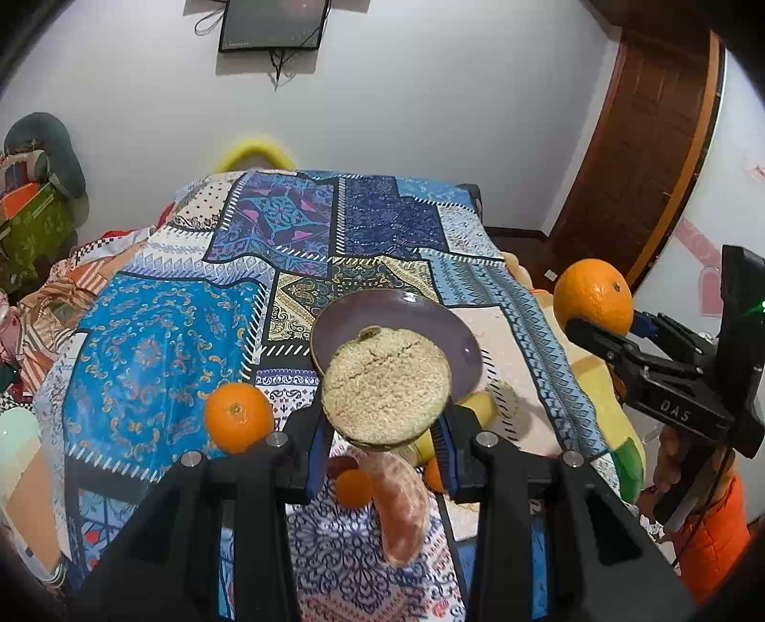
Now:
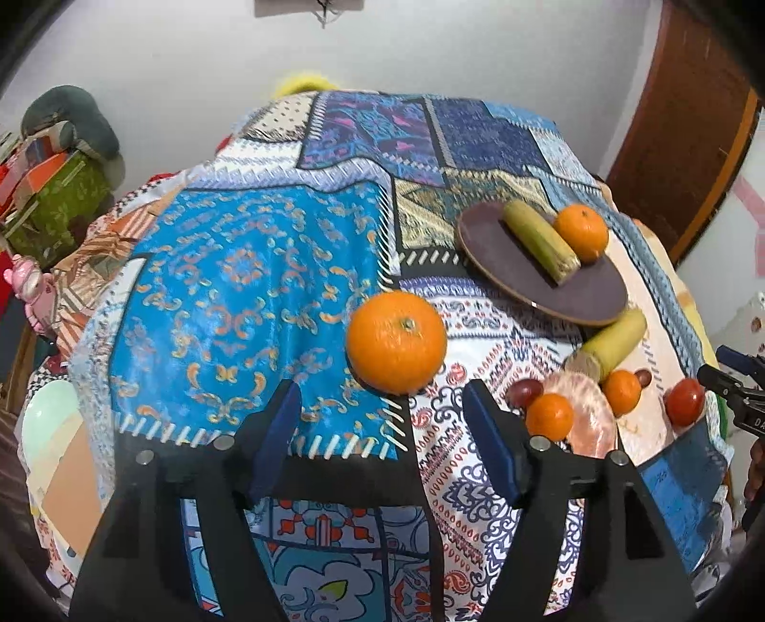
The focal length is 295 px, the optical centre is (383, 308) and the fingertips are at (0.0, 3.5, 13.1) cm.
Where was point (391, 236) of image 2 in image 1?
[259, 330]
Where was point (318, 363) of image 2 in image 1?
[191, 427]
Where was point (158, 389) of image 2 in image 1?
[93, 431]
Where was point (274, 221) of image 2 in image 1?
[172, 317]
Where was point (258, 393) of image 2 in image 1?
[155, 442]
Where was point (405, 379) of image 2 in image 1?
[236, 446]
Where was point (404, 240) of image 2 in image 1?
[269, 334]
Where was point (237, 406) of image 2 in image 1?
[141, 449]
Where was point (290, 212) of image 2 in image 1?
[186, 308]
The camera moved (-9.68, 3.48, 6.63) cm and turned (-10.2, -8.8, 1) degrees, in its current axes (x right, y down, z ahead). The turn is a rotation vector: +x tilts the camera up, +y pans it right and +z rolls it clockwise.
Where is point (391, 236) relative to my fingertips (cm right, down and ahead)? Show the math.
Same point in image 1: (259, 330)
Lens distortion: too large to triangulate
Estimated depth ~ 26.2 cm
Right of the camera = (x - centre x) * depth / focal length = (391 - 383) * 26.2 / 295 = 0.7 cm
Down from the camera = (y - centre y) * depth / focal length = (236 - 308) * 26.2 / 295 = -6.4 cm
Offset = (right, down, depth) - fingertips = (0.7, -6.4, 26.2) - (0.0, 3.5, 13.1) = (0.7, -9.9, 13.1) cm
Between the fingers? no
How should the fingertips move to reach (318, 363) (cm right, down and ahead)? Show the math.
Same point in image 1: (191, 427)
Lens distortion: too large to triangulate
Estimated depth ~ 18.2 cm
Right of the camera = (x - centre x) * depth / focal length = (318 - 383) * 18.2 / 295 = -4.0 cm
Down from the camera = (y - centre y) * depth / focal length = (363 - 308) * 18.2 / 295 = 3.4 cm
Offset = (right, down, depth) - fingertips = (-4.0, 3.4, 18.2) - (0.0, 3.5, 13.1) = (-4.0, -0.1, 5.1) cm
Between the fingers? no
